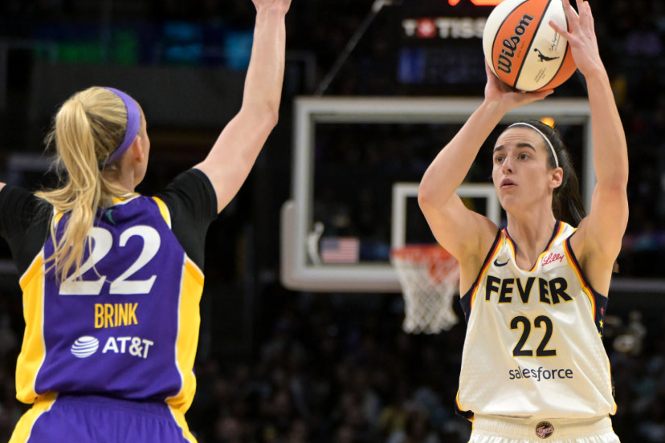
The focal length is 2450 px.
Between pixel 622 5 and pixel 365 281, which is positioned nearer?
pixel 365 281

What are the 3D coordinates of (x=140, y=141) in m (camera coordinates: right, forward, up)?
(-0.52, 6.62, 0.22)

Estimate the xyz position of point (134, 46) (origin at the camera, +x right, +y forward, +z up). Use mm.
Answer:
(-2857, 35323, 2521)

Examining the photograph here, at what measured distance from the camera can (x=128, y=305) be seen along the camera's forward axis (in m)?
6.24

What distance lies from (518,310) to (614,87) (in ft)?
81.2

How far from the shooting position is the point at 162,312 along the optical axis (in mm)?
6266

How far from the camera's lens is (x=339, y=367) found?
30.4 metres

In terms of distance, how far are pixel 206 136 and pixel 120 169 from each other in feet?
97.3

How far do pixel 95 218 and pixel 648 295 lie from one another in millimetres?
26551

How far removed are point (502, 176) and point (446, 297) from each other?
823 cm

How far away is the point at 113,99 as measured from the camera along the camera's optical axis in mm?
6548

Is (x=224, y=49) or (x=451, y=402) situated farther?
(x=224, y=49)

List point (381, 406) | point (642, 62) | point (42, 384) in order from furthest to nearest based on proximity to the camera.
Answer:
point (642, 62)
point (381, 406)
point (42, 384)

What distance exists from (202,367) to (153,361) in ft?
80.2

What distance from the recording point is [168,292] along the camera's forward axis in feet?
20.7

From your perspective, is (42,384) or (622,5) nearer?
(42,384)

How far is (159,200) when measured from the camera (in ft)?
21.4

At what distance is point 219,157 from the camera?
6831 millimetres

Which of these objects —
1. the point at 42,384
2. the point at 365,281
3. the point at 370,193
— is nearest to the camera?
the point at 42,384

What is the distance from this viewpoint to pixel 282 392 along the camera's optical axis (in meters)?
29.2

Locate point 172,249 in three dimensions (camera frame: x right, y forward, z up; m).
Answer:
(-0.42, 6.35, -0.07)

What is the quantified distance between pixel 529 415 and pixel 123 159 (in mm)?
2372

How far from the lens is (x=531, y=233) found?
9016mm
